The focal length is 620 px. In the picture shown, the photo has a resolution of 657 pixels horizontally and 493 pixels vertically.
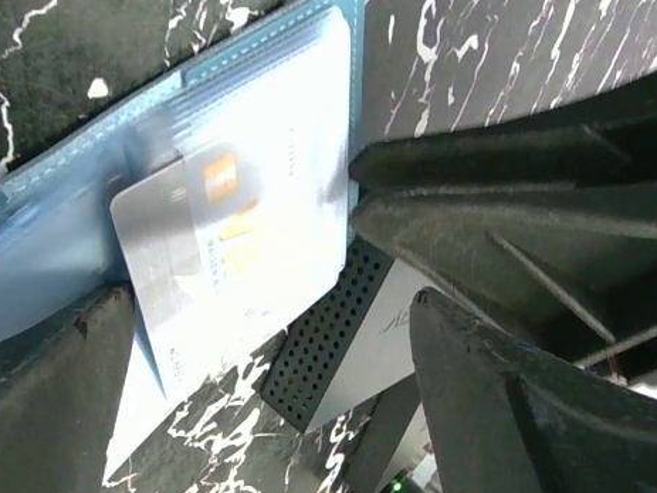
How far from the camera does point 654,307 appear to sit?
0.550 feet

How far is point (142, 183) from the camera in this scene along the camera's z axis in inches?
5.06

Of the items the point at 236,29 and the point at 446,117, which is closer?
the point at 236,29

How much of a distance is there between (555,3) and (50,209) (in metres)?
0.255

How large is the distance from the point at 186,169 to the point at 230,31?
0.105ft

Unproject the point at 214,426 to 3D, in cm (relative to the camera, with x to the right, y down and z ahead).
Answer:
(-4.4, 7.0, 23.9)

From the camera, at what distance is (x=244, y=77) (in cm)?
13.7

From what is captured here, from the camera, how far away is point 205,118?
134 mm

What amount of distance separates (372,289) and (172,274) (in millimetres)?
94

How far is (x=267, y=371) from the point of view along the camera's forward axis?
25.0cm

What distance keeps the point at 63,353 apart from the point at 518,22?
23.3 cm

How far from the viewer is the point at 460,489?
0.114 metres

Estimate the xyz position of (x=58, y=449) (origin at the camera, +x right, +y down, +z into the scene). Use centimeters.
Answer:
(-4.6, 3.5, 10.2)

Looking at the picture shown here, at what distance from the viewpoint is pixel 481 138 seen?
0.177 metres

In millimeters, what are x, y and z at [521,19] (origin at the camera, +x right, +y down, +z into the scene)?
(82, -97, 265)

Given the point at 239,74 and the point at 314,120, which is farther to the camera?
the point at 314,120

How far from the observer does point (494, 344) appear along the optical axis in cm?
10.5

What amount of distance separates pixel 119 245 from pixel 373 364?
16.1 cm

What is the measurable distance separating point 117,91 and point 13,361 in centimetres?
5.5

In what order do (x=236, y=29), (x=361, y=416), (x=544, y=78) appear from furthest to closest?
(x=361, y=416)
(x=544, y=78)
(x=236, y=29)

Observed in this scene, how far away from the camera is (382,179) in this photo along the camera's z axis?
18.4cm

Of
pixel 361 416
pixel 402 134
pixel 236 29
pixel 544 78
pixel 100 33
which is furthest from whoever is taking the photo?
pixel 361 416

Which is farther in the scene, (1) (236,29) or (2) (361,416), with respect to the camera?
(2) (361,416)
